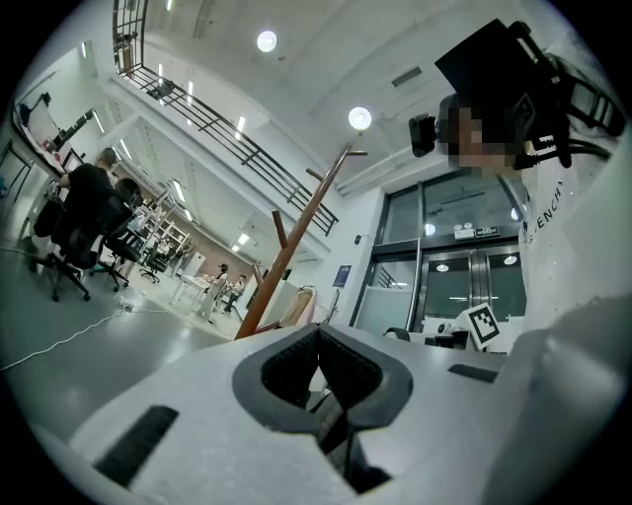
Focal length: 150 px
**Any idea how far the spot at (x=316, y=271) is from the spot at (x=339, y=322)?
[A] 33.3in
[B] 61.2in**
[B]

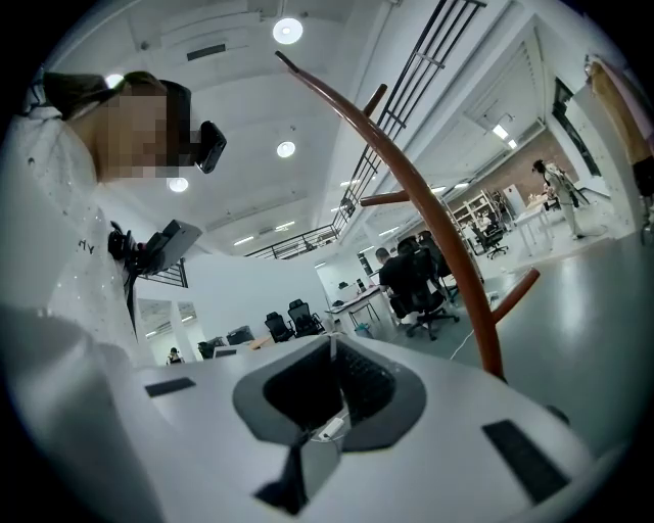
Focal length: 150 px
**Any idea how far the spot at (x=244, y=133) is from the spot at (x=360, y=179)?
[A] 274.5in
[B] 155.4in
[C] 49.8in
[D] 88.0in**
[B]

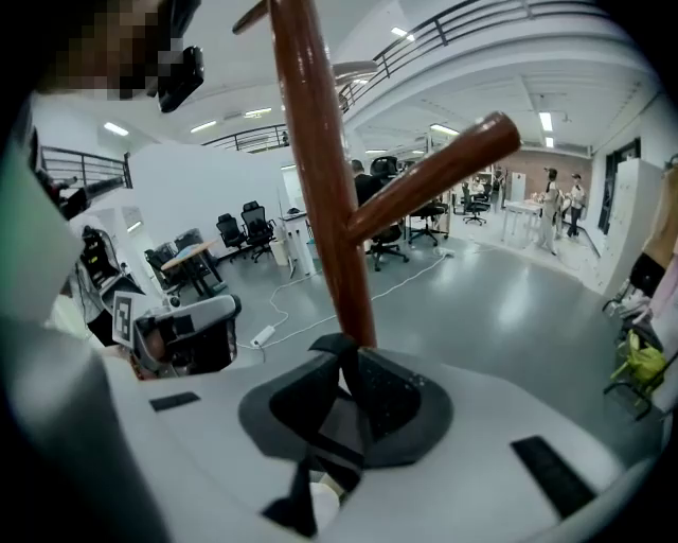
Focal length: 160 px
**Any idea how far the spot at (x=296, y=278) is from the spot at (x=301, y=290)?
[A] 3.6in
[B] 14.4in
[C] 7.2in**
[B]

